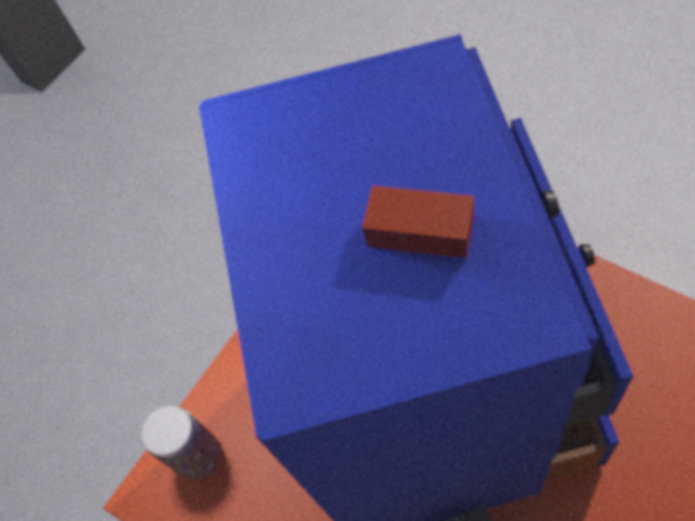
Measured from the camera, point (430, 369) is 55.6 cm away.
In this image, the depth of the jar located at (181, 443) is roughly 94.9 cm.
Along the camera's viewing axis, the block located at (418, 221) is 58.8 cm out.
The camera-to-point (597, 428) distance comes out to 90.0 cm.
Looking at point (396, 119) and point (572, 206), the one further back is point (572, 206).
